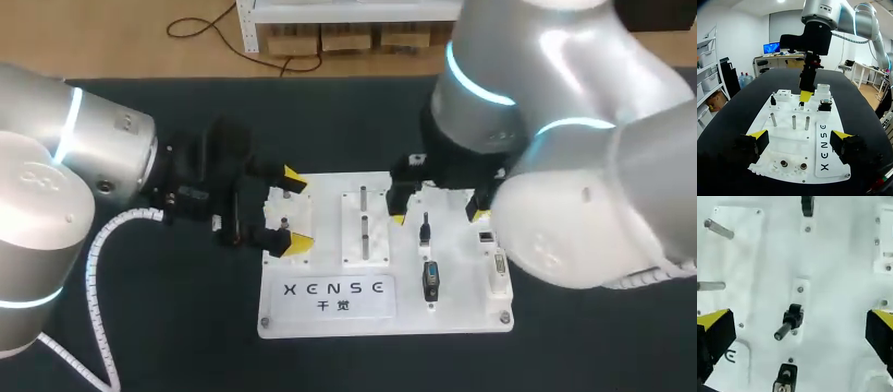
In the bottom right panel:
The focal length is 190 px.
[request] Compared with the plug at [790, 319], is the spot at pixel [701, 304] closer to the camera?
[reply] no
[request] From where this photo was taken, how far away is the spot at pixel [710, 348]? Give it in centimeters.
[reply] about 8.4cm
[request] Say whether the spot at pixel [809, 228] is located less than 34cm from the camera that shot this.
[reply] yes
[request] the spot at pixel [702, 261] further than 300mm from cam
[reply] no
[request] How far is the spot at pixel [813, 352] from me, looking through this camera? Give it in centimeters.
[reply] about 16.4cm
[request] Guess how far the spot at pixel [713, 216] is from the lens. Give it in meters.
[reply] about 0.171m
